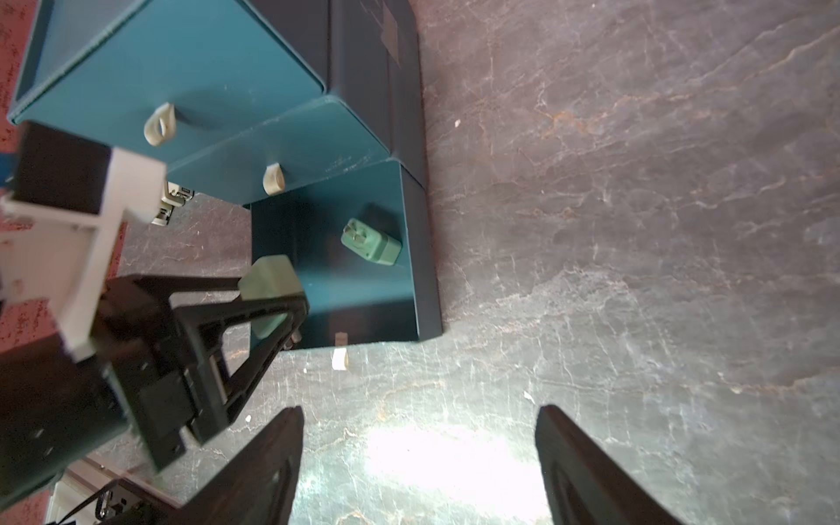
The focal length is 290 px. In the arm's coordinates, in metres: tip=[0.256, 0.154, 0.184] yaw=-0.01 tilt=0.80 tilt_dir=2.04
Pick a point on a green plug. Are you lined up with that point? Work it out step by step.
Green plug: pixel (374, 246)
Going straight down, the gripper lands at: (505, 368)
Offset right in the picture ≈ -0.099 m
Offset up in the picture ≈ 0.096 m
Picture right, in the arm's axes = (cos(yaw), sin(yaw)) = (cos(-0.01), sin(-0.01)) = (1.000, -0.010)
Picture up, in the arm's axes = (-sin(yaw), cos(yaw)) = (0.010, 1.000)
Move = offset right * picture right + offset up * picture up = -0.099 * (1.000, -0.010) + 0.096 * (0.010, 1.000) = (-0.098, 0.097) m
Target = tip + move = (0.256, 0.154) + (-0.098, 0.097) = (0.158, 0.251) m
Distance to move = sqrt((-0.098)^2 + 0.097^2) = 0.138 m
Lined up (within 0.02 m)? 0.138 >= 0.02, so no
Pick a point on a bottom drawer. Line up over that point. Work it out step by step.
Bottom drawer: pixel (372, 301)
Going straight down, the gripper lands at: (505, 368)
Offset right in the picture ≈ -0.132 m
Offset up in the picture ≈ 0.056 m
Picture right, in the arm's axes = (cos(yaw), sin(yaw)) = (cos(-0.01), sin(-0.01)) = (1.000, -0.010)
Picture up, in the arm's axes = (-sin(yaw), cos(yaw)) = (0.010, 1.000)
Move = offset right * picture right + offset up * picture up = -0.132 * (1.000, -0.010) + 0.056 * (0.010, 1.000) = (-0.131, 0.057) m
Target = tip + move = (0.256, 0.154) + (-0.131, 0.057) = (0.125, 0.211) m
Distance to move = sqrt((-0.131)^2 + 0.057^2) = 0.143 m
Lined up already (within 0.02 m)? 0.143 >= 0.02, so no
